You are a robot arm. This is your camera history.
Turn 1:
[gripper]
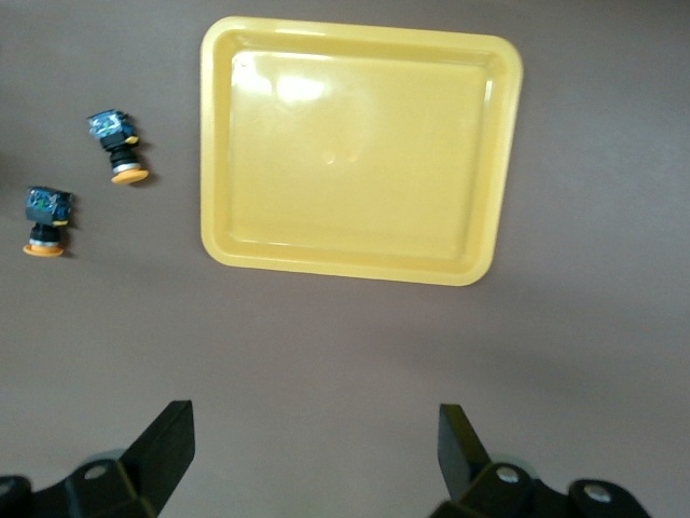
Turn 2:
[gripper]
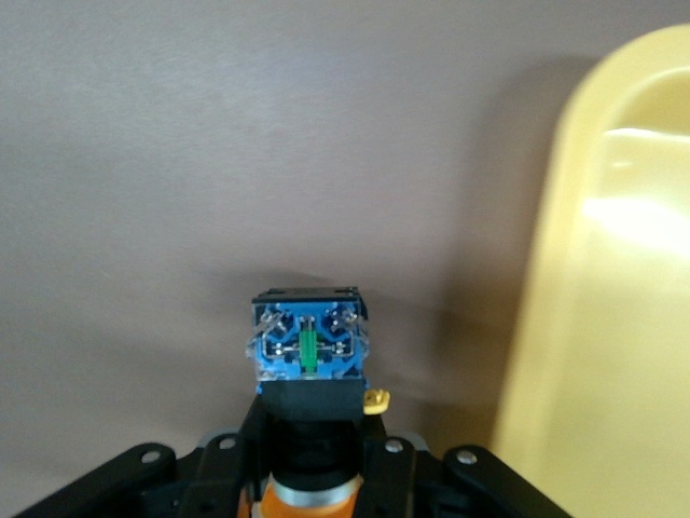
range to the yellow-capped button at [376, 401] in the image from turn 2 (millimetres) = 144
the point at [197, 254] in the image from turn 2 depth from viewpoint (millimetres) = 168
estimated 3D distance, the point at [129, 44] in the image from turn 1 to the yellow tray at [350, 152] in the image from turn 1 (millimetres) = 275
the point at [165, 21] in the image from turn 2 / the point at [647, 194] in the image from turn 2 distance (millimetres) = 199
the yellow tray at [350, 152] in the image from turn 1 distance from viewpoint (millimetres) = 480
